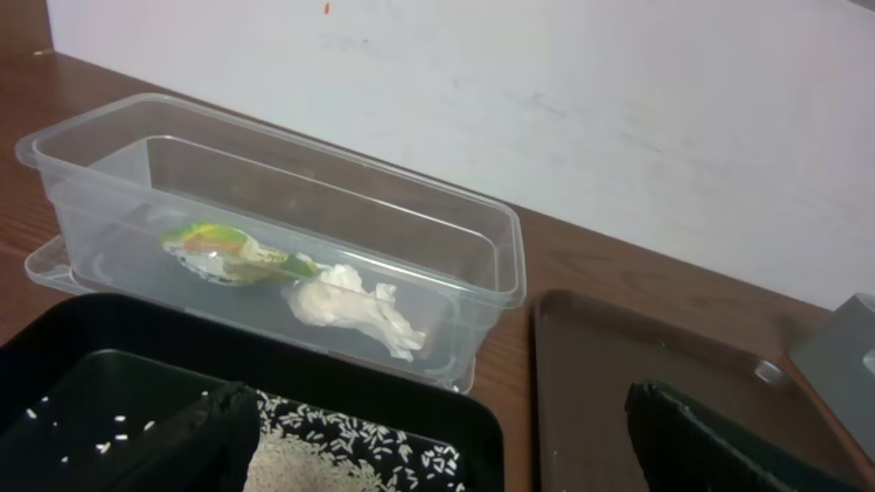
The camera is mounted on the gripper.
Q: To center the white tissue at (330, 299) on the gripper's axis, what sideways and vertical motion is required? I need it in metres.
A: Go 0.076 m to the left and 0.096 m down.
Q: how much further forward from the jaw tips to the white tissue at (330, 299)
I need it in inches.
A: Still 7.4 in.
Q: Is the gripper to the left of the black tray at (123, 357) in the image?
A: No
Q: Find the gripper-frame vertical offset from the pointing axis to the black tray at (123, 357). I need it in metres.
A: The TCP, moving up or down in the gripper frame to center on the black tray at (123, 357), needs to go 0.110 m down.
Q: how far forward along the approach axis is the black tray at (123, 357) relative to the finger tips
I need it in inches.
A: The black tray at (123, 357) is 5.7 in ahead.
